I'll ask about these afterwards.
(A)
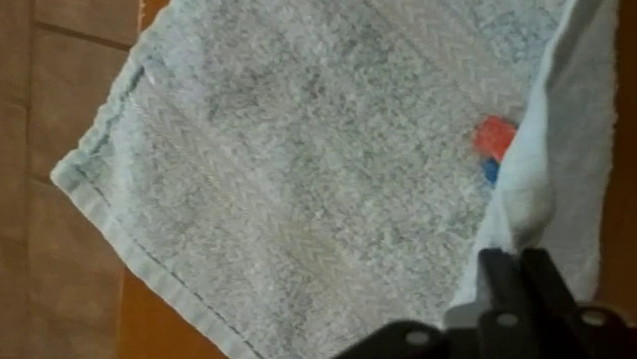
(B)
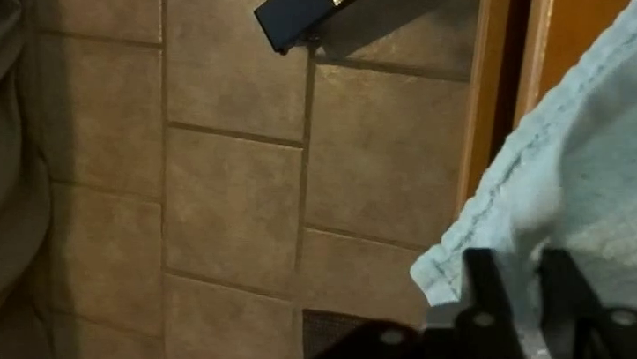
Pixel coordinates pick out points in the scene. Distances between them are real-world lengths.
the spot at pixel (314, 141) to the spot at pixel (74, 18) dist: 0.57 m.
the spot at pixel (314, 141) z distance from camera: 1.26 m.
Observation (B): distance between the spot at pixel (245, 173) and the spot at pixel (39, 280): 0.65 m.
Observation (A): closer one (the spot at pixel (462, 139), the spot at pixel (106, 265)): The spot at pixel (462, 139).
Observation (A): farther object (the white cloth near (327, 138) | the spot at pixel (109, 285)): The spot at pixel (109, 285).
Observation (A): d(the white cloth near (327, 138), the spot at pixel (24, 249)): 1.47 m.
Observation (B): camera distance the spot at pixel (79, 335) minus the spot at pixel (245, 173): 0.29 m.
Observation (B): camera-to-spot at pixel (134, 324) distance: 1.54 m.
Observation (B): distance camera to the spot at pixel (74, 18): 1.42 m.
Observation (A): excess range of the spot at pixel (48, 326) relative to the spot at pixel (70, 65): 0.21 m.
